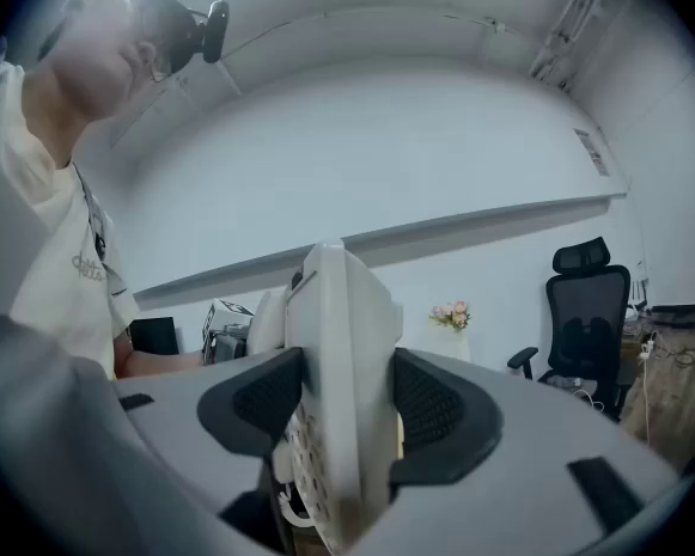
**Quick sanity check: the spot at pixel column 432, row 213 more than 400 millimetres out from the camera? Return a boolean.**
True

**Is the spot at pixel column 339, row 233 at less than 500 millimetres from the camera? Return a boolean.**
False

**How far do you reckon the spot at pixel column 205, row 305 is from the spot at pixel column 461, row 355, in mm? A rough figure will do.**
~1643 millimetres

